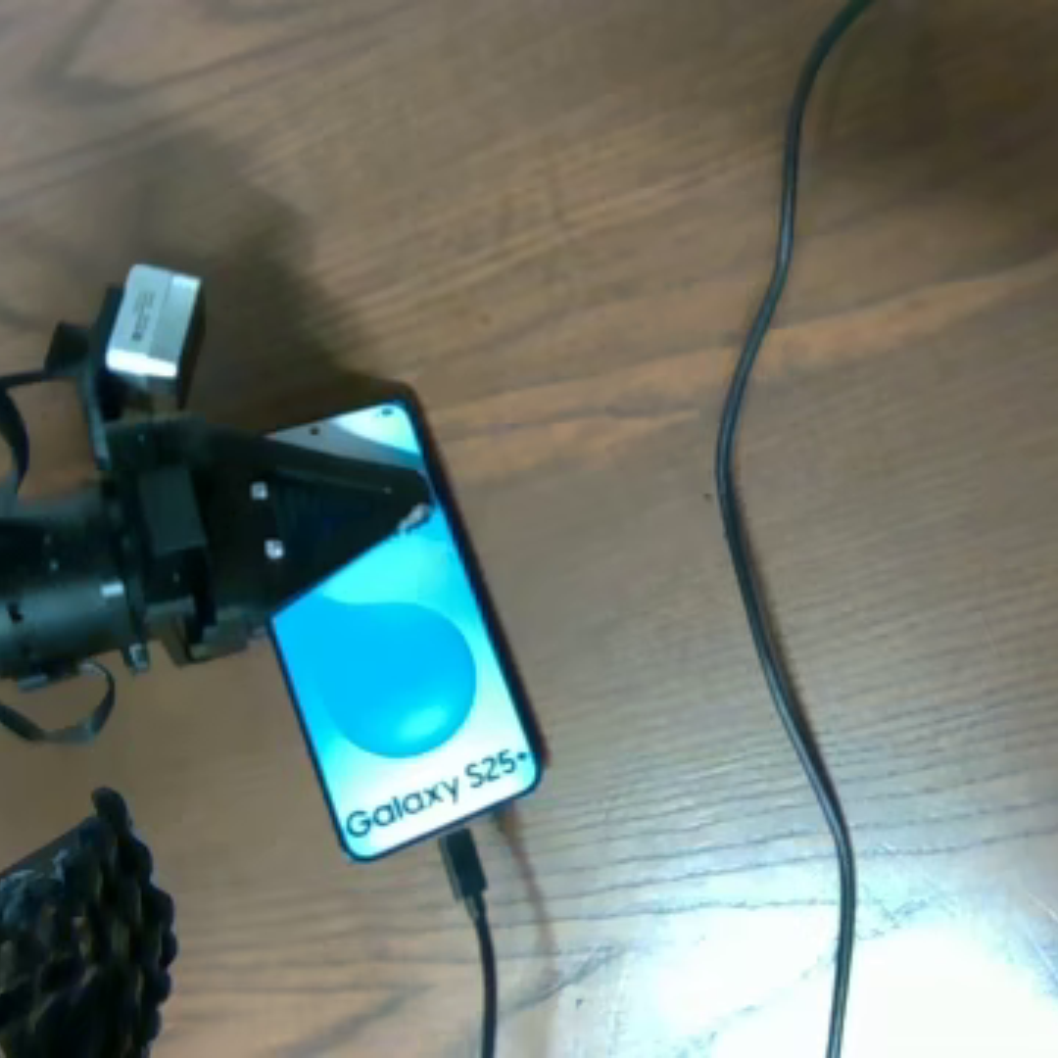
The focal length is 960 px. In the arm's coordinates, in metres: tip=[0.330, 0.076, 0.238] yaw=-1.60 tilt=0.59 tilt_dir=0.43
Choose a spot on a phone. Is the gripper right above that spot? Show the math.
Phone: at (386, 636)
Spot straight below the gripper: (803, 690)
Gap right in the image ≈ -0.148 m
Gap up in the image ≈ 0.018 m
Image right, in the arm's axes = (cos(yaw), sin(yaw)) = (cos(-1.60), sin(-1.60)) = (-0.029, -1.000)
Image up, in the arm's axes = (-sin(yaw), cos(yaw)) = (1.000, -0.029)
Move = gap right · image right + gap up · image up = -0.148 · (-0.029, -1.000) + 0.018 · (1.000, -0.029) = (0.022, 0.147) m
Target = tip + move = (0.330, 0.076) + (0.022, 0.147) = (0.352, 0.223) m
Length of the move = √(0.022² + 0.147²) = 0.149 m
Lined up (within 0.02 m)? 0.149 ≥ 0.02, so no
